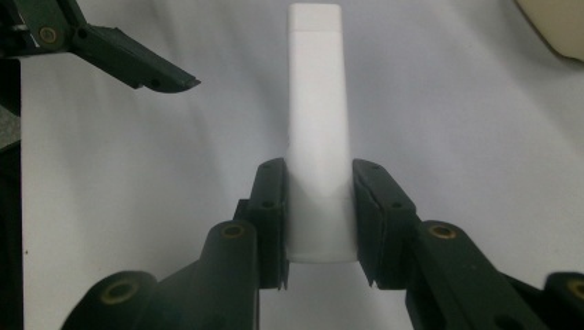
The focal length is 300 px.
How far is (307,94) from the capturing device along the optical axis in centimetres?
8.6

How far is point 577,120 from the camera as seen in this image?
0.15 metres

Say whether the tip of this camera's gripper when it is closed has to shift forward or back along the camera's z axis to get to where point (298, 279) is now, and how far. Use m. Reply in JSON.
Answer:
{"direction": "forward", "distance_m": 0.030}

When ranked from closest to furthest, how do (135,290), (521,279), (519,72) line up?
(135,290) < (521,279) < (519,72)

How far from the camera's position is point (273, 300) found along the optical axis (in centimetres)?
14.0

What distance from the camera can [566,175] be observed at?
0.14m

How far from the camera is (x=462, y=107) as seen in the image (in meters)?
0.16

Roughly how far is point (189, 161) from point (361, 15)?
0.14 meters

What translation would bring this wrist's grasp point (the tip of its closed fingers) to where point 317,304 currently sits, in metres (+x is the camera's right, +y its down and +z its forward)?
(0.003, 0.056, 0.025)

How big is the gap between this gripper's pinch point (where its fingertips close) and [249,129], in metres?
0.07

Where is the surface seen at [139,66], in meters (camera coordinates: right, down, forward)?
(-0.057, -0.037, 0.112)

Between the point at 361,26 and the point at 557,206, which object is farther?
the point at 361,26

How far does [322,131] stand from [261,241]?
3.4cm

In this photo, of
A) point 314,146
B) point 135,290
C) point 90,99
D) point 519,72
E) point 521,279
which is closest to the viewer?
point 135,290

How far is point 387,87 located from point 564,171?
94mm

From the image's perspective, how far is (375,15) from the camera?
0.18 metres

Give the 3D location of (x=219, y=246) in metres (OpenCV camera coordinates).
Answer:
(-0.015, 0.017, 0.063)

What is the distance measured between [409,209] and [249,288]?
3.9 cm

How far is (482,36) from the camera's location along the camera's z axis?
171mm

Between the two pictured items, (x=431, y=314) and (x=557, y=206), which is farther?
(x=557, y=206)

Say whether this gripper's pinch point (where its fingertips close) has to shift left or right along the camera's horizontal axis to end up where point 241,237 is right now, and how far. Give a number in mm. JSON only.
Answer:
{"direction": "left", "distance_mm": 20}

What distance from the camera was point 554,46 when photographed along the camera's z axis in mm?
156

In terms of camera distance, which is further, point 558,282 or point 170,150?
point 170,150

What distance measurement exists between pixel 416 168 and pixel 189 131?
12.7 centimetres

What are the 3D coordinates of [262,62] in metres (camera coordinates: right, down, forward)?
(-0.017, -0.063, 0.183)

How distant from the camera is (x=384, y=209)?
0.221ft
